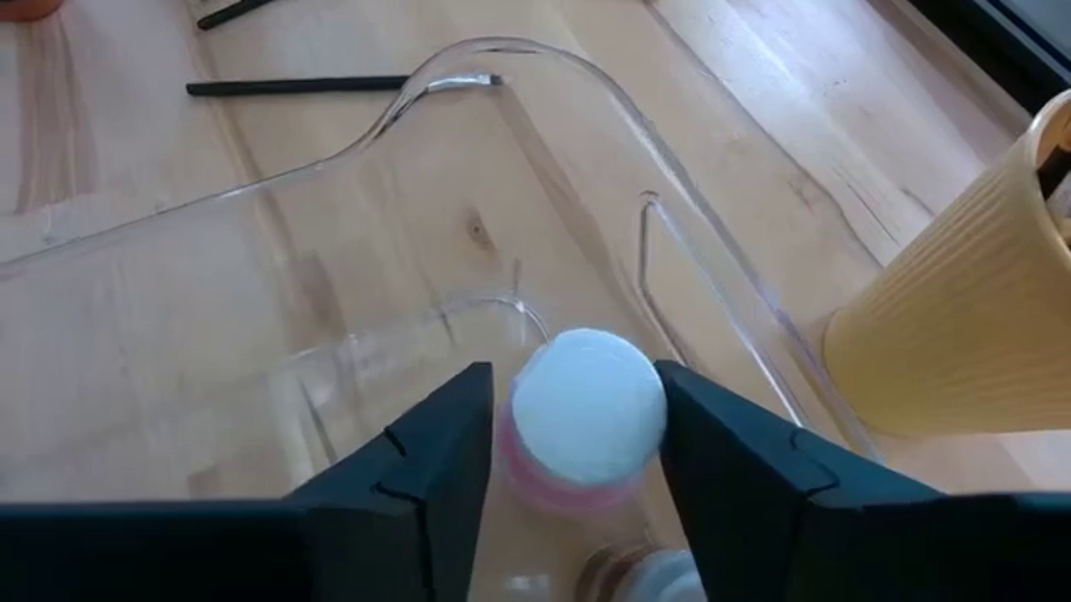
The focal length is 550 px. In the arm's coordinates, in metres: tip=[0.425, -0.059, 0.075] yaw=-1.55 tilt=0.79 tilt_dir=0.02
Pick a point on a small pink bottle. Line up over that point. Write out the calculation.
Small pink bottle: pixel (583, 410)
Where the gripper would land: (585, 388)
Error right in the image ≈ -0.003 m
Error up in the image ≈ -0.010 m
Image right, in the arm's axes = (cos(yaw), sin(yaw)) = (cos(-1.55), sin(-1.55)) = (0.021, -1.000)
Image up, in the arm's axes = (-sin(yaw), cos(yaw)) = (1.000, 0.021)
Move = error right × image right + error up × image up = -0.003 × (0.021, -1.000) + (-0.010) × (1.000, 0.021) = (-0.010, 0.003) m
Target = tip + move = (0.425, -0.059) + (-0.010, 0.003) = (0.415, -0.056) m
Length of the move = √((-0.010)² + 0.003²) = 0.010 m
Lined up already (within 0.02 m)? 0.010 < 0.02, so yes
